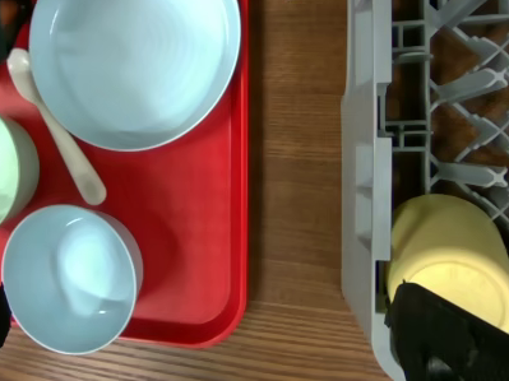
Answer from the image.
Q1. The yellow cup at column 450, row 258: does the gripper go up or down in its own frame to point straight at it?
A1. Down.

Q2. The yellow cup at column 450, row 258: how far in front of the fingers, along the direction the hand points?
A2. 3.6in.

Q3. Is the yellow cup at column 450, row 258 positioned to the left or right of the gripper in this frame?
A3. Right.

